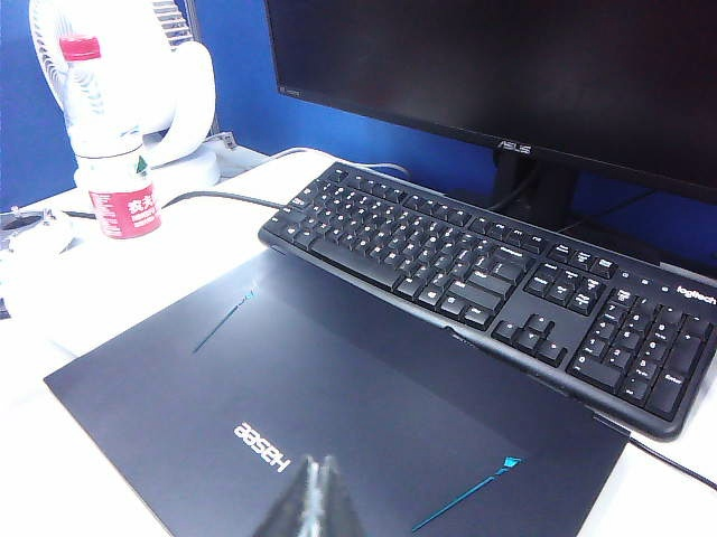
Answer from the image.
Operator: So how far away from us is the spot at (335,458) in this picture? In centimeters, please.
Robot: 32.6cm
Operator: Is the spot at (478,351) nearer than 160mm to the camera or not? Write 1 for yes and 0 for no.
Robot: 0
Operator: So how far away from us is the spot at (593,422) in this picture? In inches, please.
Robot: 13.4in
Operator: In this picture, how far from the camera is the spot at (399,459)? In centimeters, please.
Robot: 32.3cm
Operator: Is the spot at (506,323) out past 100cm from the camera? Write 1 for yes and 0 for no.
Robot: 0
